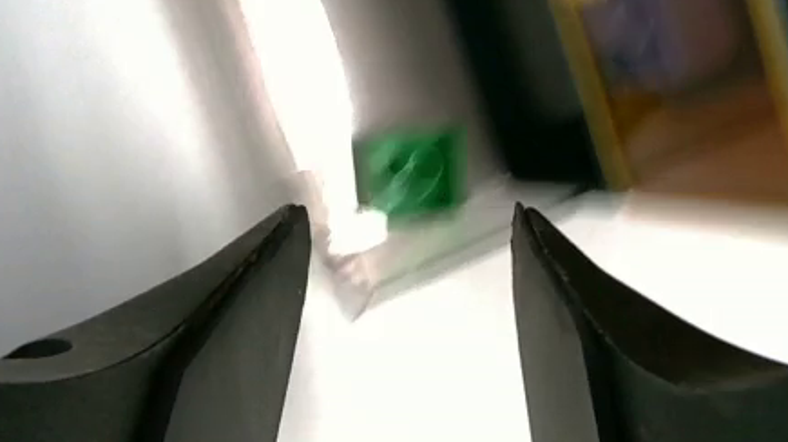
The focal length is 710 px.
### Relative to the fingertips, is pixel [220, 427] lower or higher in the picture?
lower

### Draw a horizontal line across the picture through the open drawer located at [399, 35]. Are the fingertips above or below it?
below

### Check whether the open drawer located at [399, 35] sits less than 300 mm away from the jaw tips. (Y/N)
Y

